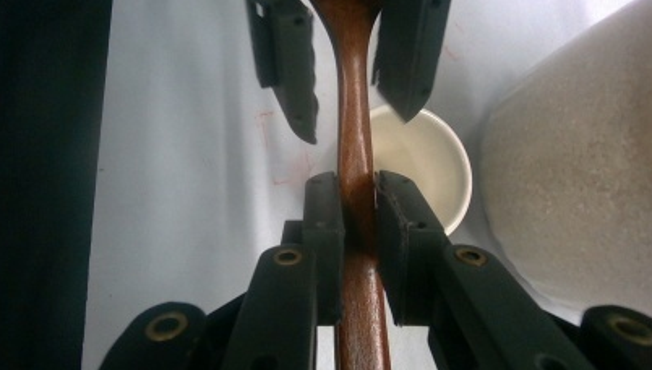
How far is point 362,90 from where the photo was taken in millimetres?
98

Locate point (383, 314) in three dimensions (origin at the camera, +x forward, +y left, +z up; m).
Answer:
(0.089, -0.014, -0.032)

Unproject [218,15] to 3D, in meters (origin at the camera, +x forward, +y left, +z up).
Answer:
(0.215, 0.067, 0.105)

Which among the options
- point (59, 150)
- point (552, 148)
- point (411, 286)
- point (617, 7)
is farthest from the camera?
point (617, 7)

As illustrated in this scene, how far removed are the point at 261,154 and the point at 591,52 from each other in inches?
6.78

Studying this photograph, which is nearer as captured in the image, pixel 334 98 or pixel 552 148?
pixel 552 148

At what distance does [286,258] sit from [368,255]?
0.091 feet

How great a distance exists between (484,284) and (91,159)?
20.6 centimetres

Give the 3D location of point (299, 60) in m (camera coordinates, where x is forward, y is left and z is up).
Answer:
(0.091, 0.007, 0.032)

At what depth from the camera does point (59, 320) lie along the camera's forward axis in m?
0.179

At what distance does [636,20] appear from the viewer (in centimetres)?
14.4

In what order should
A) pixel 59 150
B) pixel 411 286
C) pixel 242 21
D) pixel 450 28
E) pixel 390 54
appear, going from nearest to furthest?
pixel 411 286, pixel 390 54, pixel 59 150, pixel 242 21, pixel 450 28

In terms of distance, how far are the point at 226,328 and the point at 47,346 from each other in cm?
17.5

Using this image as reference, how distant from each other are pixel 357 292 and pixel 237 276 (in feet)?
0.391

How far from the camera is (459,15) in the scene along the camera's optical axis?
265mm

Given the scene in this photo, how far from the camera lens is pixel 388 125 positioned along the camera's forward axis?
0.552 feet

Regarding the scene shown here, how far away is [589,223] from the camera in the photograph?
15.1cm

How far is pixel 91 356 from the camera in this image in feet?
0.555

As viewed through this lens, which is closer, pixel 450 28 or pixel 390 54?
pixel 390 54

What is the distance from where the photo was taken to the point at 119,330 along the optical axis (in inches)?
6.84

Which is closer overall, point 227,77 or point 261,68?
point 261,68

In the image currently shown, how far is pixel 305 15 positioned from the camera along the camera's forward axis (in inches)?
3.31

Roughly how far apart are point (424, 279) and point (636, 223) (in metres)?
0.113
